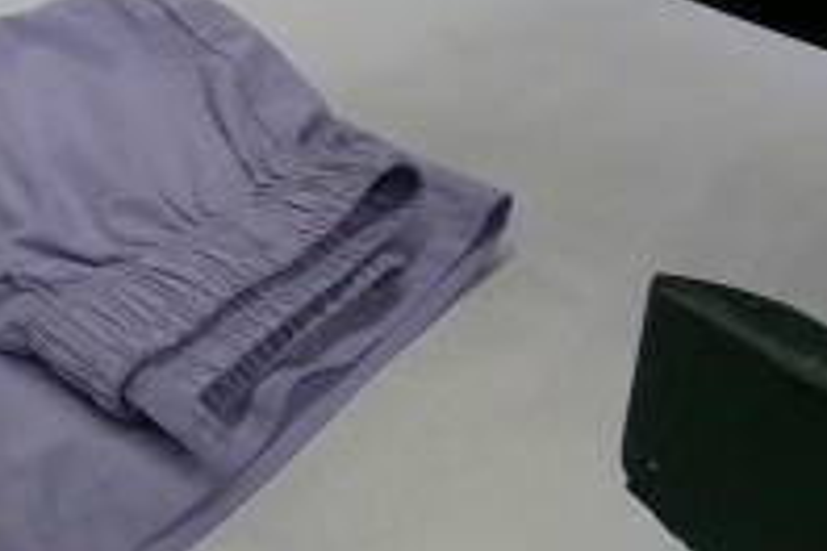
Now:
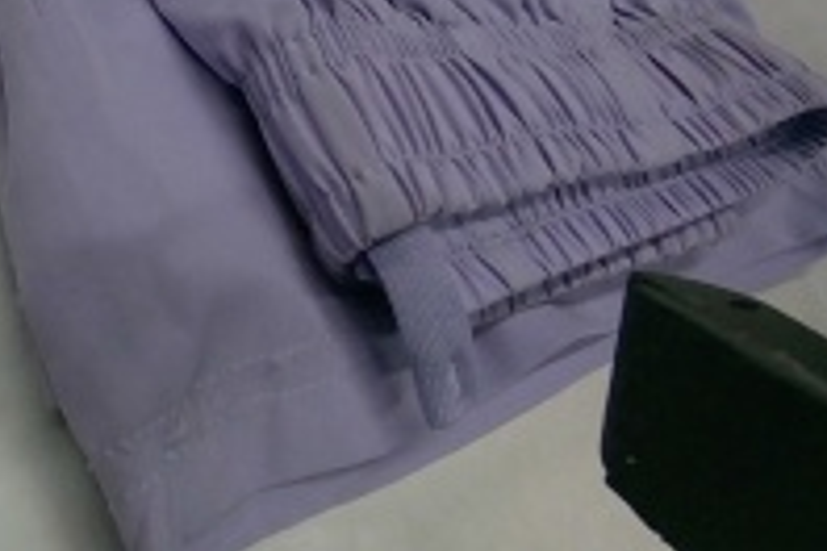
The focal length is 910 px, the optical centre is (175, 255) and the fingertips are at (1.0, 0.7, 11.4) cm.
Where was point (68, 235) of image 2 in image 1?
out of view
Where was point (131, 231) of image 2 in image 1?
out of view
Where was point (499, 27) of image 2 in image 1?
[171, 241]
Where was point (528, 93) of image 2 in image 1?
[192, 267]
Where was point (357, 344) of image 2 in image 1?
[155, 447]
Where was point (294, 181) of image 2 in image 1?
[74, 382]
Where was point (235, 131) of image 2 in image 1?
[37, 376]
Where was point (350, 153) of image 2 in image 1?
[87, 352]
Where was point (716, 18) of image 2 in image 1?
[321, 157]
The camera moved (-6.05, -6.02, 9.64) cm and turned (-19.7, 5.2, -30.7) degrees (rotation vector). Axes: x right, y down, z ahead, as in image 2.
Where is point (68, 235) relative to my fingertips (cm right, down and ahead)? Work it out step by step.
In image 1: out of view, so can't triangulate
Depth by eye ≈ 12.5 cm
Right of the camera = (x - centre x) · depth / focal length = (68 - 175) · 12.5 / 910 = -1.5 cm
Down from the camera = (y - centre y) · depth / focal length = (235 - 255) · 12.5 / 910 = -0.3 cm
From the fingertips = (right, down, depth) - fingertips = (-1.5, -0.3, 12.5) - (1.0, 0.7, 11.4) = (-2.5, -1.0, 1.1) cm
Between the fingers? maybe
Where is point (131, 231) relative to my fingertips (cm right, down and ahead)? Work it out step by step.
In image 1: out of view, so can't triangulate
Depth by eye ≈ 12.8 cm
Right of the camera = (x - centre x) · depth / focal length = (131 - 175) · 12.8 / 910 = -0.6 cm
Down from the camera = (y - centre y) · depth / focal length = (231 - 255) · 12.8 / 910 = -0.3 cm
From the fingertips = (right, down, depth) - fingertips = (-0.6, -0.3, 12.8) - (1.0, 0.7, 11.4) = (-1.6, -1.0, 1.4) cm
Between the fingers? no
